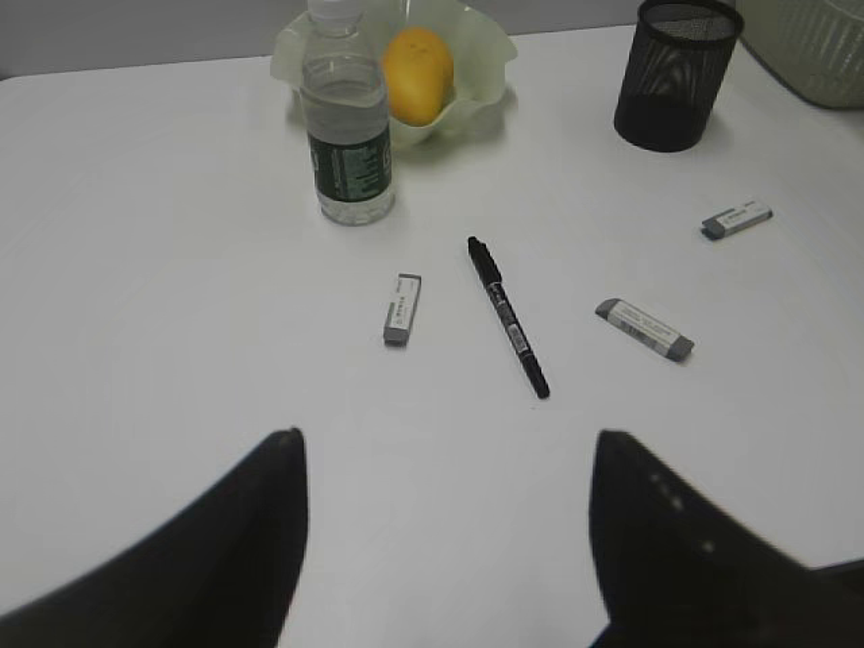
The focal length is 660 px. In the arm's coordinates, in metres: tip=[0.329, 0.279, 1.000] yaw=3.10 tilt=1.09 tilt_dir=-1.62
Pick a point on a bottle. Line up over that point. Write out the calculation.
Bottle: at (343, 91)
Where the gripper would land: below the picture
Gap right in the picture ≈ -0.060 m
Gap up in the picture ≈ 0.331 m
Picture right, in the arm's axes = (cos(yaw), sin(yaw)) = (cos(3.10), sin(3.10)) = (-0.999, 0.042)
Picture up, in the arm's axes = (-sin(yaw), cos(yaw)) = (-0.042, -0.999)
Move = gap right * picture right + gap up * picture up = -0.060 * (-0.999, 0.042) + 0.331 * (-0.042, -0.999) = (0.046, -0.333) m
Goal = tip + move = (0.329, 0.279) + (0.046, -0.333) = (0.375, -0.054) m
Distance to move = sqrt(0.046^2 + (-0.333)^2) = 0.336 m
Already lined up (within 0.02 m)? 0.336 >= 0.02, so no
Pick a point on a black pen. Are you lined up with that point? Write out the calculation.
Black pen: at (488, 270)
Where the gripper would land: below the picture
Gap right in the picture ≈ 0.040 m
Gap up in the picture ≈ 0.268 m
Picture right, in the arm's axes = (cos(yaw), sin(yaw)) = (cos(3.10), sin(3.10)) = (-0.999, 0.042)
Picture up, in the arm's axes = (-sin(yaw), cos(yaw)) = (-0.042, -0.999)
Move = gap right * picture right + gap up * picture up = 0.040 * (-0.999, 0.042) + 0.268 * (-0.042, -0.999) = (-0.051, -0.266) m
Goal = tip + move = (0.329, 0.279) + (-0.051, -0.266) = (0.278, 0.013) m
Distance to move = sqrt((-0.051)^2 + (-0.266)^2) = 0.271 m
Lined up (within 0.02 m)? 0.271 >= 0.02, so no
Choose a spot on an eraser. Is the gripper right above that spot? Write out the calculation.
Eraser: at (662, 338)
Where the gripper would land: below the picture
Gap right in the picture ≈ 0.148 m
Gap up in the picture ≈ 0.209 m
Picture right, in the arm's axes = (cos(yaw), sin(yaw)) = (cos(3.10), sin(3.10)) = (-0.999, 0.042)
Picture up, in the arm's axes = (-sin(yaw), cos(yaw)) = (-0.042, -0.999)
Move = gap right * picture right + gap up * picture up = 0.148 * (-0.999, 0.042) + 0.209 * (-0.042, -0.999) = (-0.157, -0.203) m
Goal = tip + move = (0.329, 0.279) + (-0.157, -0.203) = (0.172, 0.076) m
Distance to move = sqrt((-0.157)^2 + (-0.203)^2) = 0.257 m
Lined up (within 0.02 m)? 0.257 >= 0.02, so no
